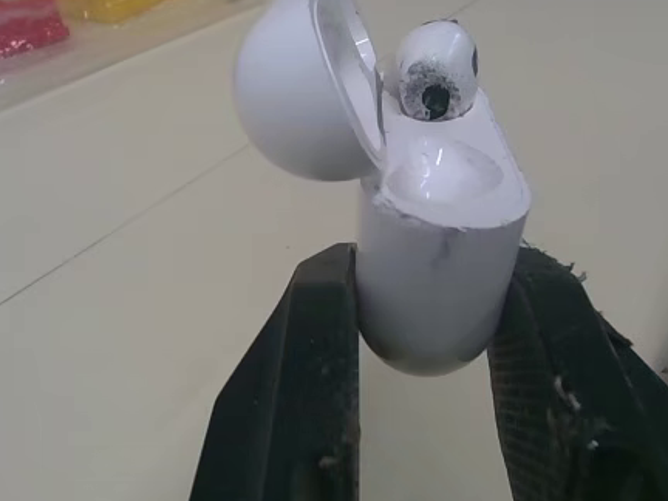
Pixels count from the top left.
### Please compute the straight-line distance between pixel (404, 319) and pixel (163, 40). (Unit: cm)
44.1 cm

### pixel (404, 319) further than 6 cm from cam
Yes

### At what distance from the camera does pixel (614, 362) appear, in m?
0.063 m

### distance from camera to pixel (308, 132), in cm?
6.5 cm

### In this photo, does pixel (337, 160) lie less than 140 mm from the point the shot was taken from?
Yes

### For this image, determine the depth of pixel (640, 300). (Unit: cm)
22.6 cm

